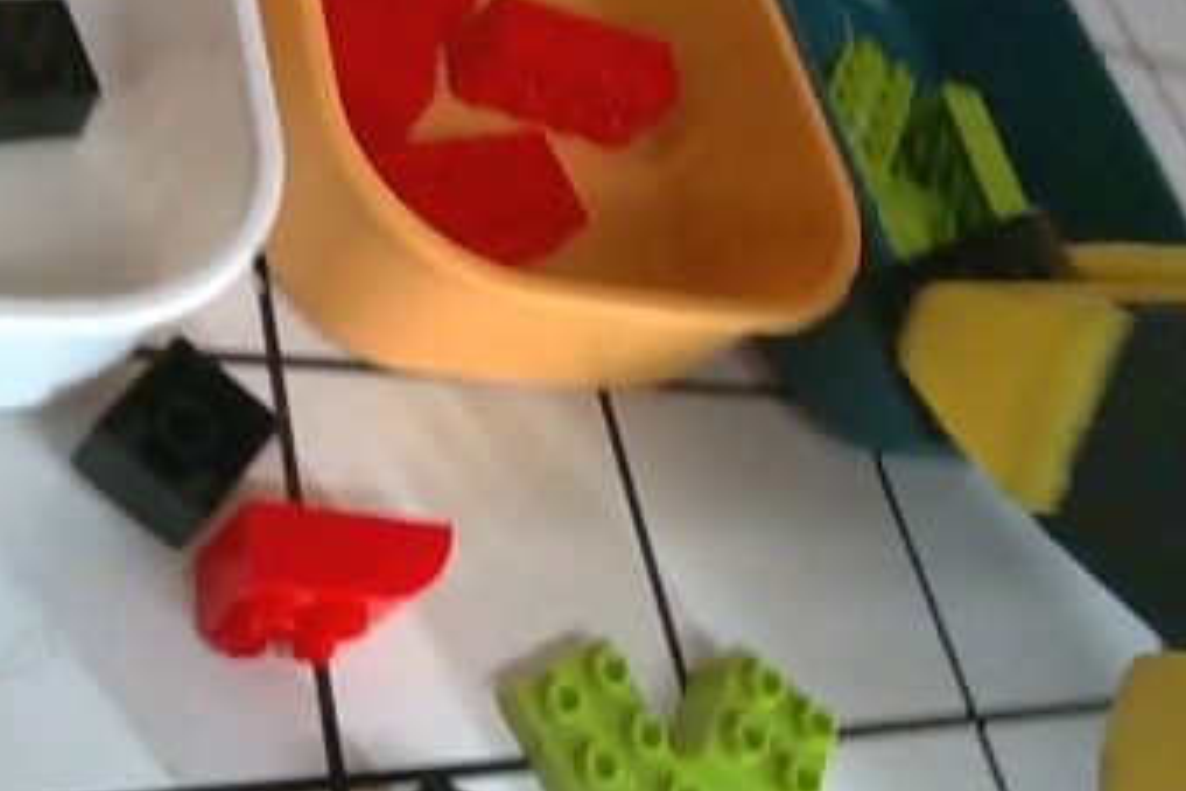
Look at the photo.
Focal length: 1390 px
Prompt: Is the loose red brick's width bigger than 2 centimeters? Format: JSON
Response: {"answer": true}

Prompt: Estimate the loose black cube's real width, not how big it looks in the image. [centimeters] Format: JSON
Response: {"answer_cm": 3.1}

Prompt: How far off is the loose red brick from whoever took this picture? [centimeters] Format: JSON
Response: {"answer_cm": 27.9}

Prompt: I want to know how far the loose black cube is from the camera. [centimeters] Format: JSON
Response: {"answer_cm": 29.5}

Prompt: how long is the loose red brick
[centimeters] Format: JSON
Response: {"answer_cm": 4.8}

